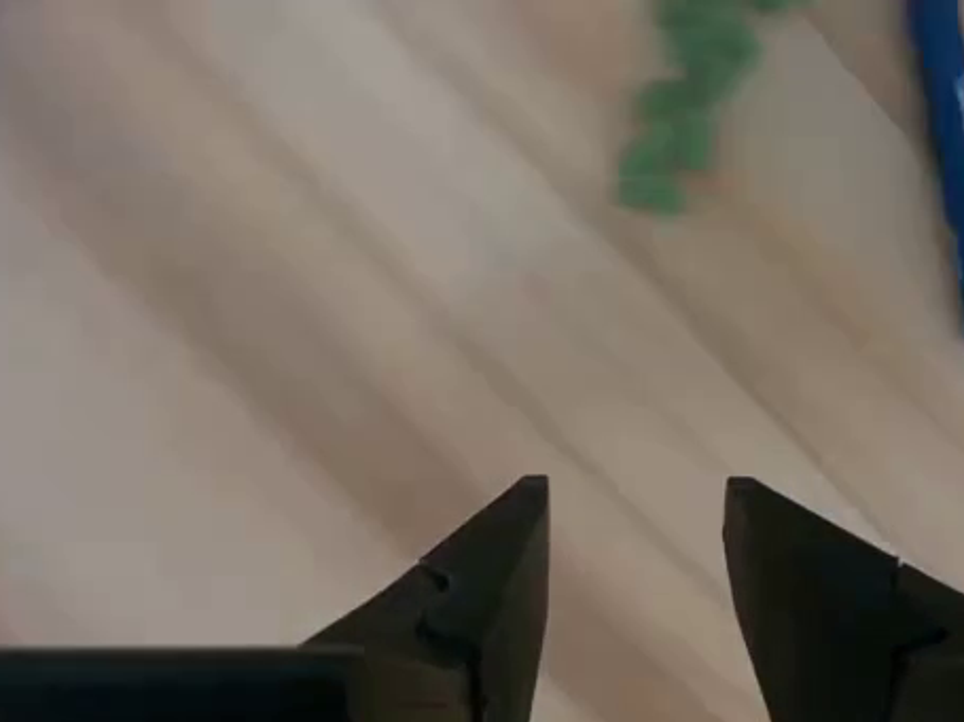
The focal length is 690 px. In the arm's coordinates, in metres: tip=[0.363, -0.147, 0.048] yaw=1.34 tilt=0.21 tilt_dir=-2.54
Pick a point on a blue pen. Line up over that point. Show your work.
Blue pen: pixel (935, 45)
Where the gripper would land: (659, 423)
Error right in the picture: about 0.049 m
Error up in the picture: about 0.076 m
Picture right, in the arm's axes = (cos(yaw), sin(yaw)) = (cos(1.34), sin(1.34)) = (0.229, 0.973)
Picture up, in the arm's axes = (-sin(yaw), cos(yaw)) = (-0.973, 0.229)
Move = error right * picture right + error up * picture up = 0.049 * (0.229, 0.973) + 0.076 * (-0.973, 0.229) = (-0.063, 0.065) m
New position = tip + move = (0.363, -0.147) + (-0.063, 0.065) = (0.300, -0.082) m
Length of the move = sqrt((-0.063)^2 + 0.065^2) = 0.091 m
Lined up before the move (within 0.02 m)? 0.091 >= 0.02, so no
